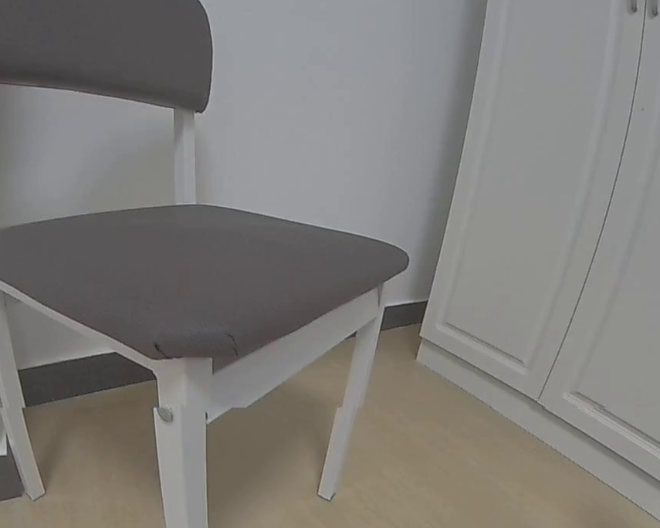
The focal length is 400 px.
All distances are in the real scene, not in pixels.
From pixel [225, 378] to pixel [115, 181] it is 64.1 centimetres.
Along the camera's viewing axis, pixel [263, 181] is 94.5 centimetres out.
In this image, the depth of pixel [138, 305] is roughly 21.7 centimetres.
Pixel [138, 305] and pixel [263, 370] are 11.3 centimetres apart.
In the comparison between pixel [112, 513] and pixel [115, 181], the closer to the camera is pixel [112, 513].
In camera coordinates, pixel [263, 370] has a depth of 29.2 centimetres.
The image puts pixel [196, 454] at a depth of 23.8 centimetres.
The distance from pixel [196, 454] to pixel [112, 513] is 42.2 centimetres.
